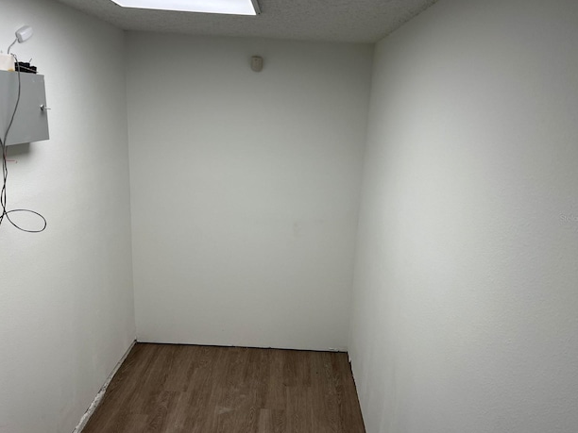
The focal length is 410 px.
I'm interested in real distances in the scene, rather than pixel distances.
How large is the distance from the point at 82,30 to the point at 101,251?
1.36m

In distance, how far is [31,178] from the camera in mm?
1954

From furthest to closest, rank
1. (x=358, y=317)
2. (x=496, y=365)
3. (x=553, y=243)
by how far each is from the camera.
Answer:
(x=358, y=317), (x=496, y=365), (x=553, y=243)

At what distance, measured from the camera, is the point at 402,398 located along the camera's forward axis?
1.93 metres

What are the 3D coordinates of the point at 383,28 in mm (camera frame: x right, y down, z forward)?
(550, -1088, 2394)

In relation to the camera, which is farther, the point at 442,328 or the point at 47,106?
the point at 47,106

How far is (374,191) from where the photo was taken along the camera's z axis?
2.75 metres

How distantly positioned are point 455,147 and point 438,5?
0.68 m

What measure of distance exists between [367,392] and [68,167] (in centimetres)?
226

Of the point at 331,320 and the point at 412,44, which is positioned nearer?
the point at 412,44

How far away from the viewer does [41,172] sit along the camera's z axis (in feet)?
6.67

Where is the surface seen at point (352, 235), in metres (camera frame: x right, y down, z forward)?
(0.51, 0.15, 3.31)

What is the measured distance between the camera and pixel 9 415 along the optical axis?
1881 millimetres

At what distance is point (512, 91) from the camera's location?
44.3 inches

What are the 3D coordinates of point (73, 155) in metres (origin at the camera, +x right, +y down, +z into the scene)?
(-1.21, -0.34, 2.34)

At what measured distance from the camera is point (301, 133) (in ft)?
10.2

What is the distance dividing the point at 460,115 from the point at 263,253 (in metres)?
2.18

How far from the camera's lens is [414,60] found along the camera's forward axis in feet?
6.65

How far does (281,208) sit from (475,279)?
83.1 inches

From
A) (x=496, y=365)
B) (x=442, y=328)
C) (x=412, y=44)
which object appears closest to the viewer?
(x=496, y=365)

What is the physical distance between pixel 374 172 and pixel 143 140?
1.73 metres

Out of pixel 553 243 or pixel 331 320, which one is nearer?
pixel 553 243

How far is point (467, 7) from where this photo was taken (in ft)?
4.72
